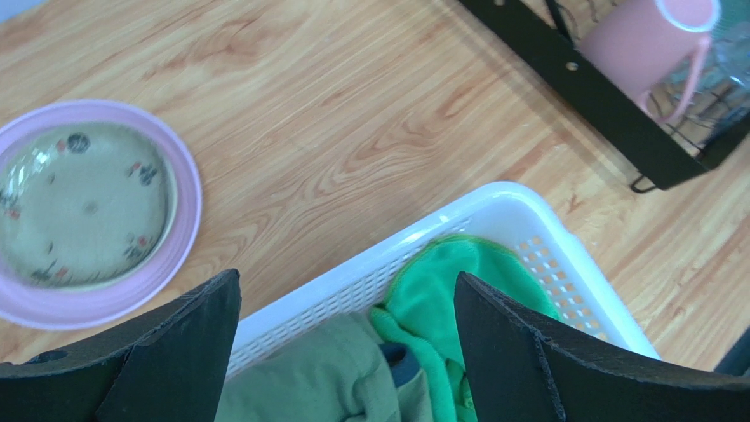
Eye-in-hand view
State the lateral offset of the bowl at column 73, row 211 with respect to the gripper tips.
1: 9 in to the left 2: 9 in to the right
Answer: 1: 9 in to the left
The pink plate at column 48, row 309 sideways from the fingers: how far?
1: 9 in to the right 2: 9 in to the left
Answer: 2: 9 in to the left
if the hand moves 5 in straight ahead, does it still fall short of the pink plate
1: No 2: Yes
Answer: 1: No
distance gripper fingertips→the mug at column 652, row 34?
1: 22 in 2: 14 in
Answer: 2: 14 in
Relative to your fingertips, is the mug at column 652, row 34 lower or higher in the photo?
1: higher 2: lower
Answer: 1: higher
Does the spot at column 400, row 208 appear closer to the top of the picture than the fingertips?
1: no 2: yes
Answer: 2: yes
